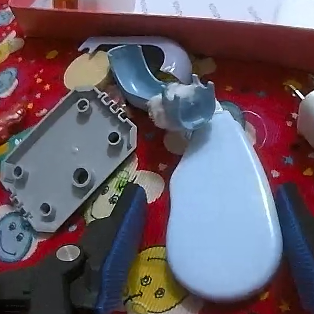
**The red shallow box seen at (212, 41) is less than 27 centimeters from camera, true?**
yes

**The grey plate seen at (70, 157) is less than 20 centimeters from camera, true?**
yes

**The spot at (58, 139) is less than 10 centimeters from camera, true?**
no

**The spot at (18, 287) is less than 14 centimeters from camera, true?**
yes

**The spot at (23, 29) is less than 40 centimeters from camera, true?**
yes

